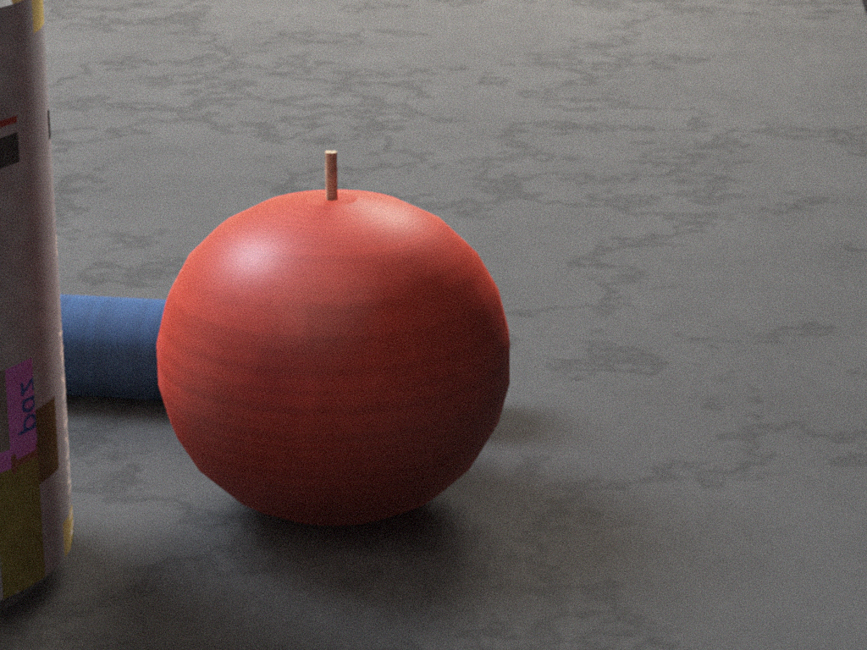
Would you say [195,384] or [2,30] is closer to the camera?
[2,30]

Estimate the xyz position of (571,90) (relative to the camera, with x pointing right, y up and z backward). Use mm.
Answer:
(55, 94, -896)

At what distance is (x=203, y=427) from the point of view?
45.8cm

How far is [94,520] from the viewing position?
0.485 m

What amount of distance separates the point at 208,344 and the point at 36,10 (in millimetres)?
76

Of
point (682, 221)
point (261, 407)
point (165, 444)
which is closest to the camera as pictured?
point (261, 407)

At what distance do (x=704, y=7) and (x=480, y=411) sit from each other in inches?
25.29

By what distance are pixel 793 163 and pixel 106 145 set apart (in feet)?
0.802

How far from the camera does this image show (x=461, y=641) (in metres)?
0.429

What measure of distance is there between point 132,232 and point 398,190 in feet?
0.314

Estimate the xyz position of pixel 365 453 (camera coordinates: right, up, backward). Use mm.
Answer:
(-14, -26, -450)

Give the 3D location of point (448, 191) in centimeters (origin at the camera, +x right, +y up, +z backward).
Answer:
(0.5, 4.4, -74.7)

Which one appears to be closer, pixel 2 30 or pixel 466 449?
pixel 2 30

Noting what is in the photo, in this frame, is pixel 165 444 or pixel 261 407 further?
pixel 165 444

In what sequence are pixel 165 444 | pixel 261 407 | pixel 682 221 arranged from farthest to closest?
pixel 682 221, pixel 165 444, pixel 261 407

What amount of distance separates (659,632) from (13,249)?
0.143 meters

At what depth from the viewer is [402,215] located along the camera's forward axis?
18.36 inches

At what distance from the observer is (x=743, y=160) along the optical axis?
78.6cm

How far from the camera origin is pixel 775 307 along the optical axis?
2.055 ft

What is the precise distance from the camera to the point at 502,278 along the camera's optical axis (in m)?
0.653

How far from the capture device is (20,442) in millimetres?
430

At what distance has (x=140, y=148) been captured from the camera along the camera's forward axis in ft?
2.644

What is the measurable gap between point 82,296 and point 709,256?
0.208 meters
